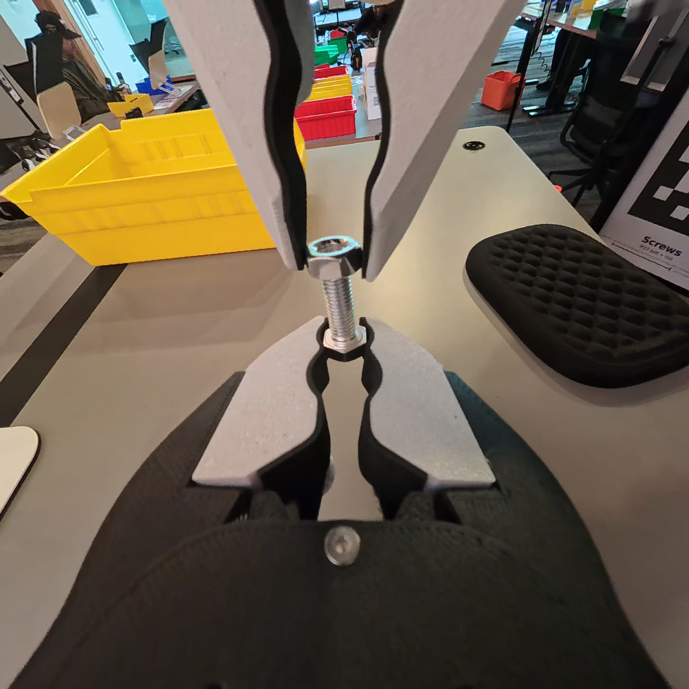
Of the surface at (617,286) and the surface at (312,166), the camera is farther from the surface at (312,166).
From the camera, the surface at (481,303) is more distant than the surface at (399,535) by 22.7 cm.
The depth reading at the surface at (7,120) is 450.4 cm.
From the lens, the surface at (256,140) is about 6.7 cm away.
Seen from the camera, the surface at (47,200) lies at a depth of 29.9 cm.
